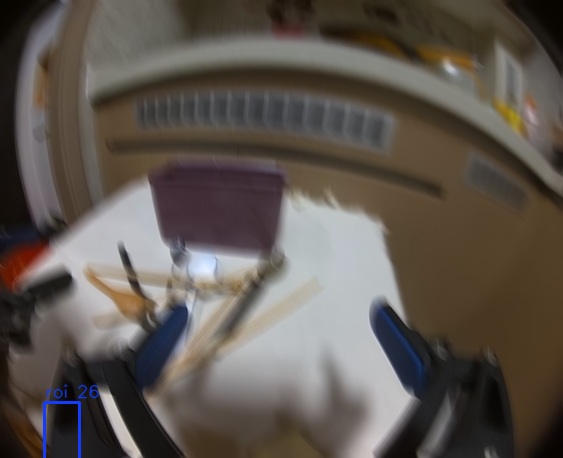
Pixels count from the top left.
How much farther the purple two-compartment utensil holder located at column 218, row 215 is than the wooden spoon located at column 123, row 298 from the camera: 83 millimeters.
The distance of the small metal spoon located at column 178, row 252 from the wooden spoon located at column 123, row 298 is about 107 millimeters.
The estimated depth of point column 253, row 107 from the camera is 357 millimeters.
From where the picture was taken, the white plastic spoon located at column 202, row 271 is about 245 millimeters away.
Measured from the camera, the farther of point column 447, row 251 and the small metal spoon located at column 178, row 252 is point column 447, row 251.
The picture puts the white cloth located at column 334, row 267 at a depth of 298 millimeters.
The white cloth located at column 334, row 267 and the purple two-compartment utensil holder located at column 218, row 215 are 173 millimeters apart.
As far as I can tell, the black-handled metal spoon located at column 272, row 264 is 275 millimeters from the camera.
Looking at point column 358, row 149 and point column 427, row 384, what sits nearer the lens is point column 427, row 384.
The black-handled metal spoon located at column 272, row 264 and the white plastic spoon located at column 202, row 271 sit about 88 millimeters from each other.
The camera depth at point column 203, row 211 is 266 millimeters.
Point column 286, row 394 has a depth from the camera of 153 millimeters.
